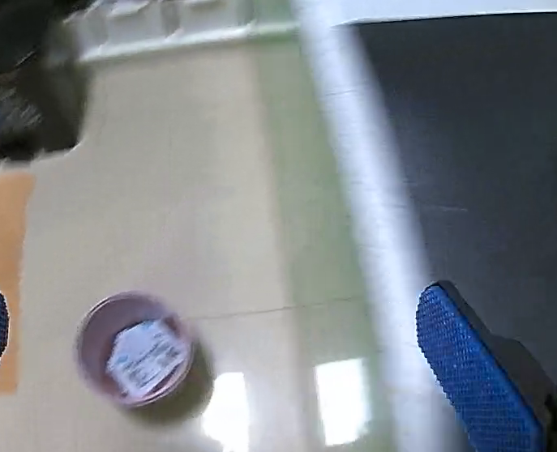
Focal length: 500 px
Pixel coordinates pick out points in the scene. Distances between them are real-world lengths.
Measure the spot at pixel 95,387 to the spot at pixel 50,292, straight line.
Straight line: 344 mm.
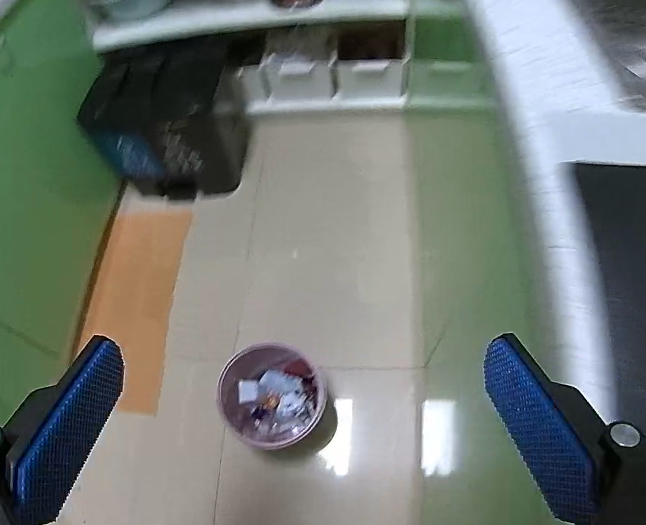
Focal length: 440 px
Measure the spot at pixel 208,1 to the spot at pixel 374,161, straight line.
Straight line: 702 mm.
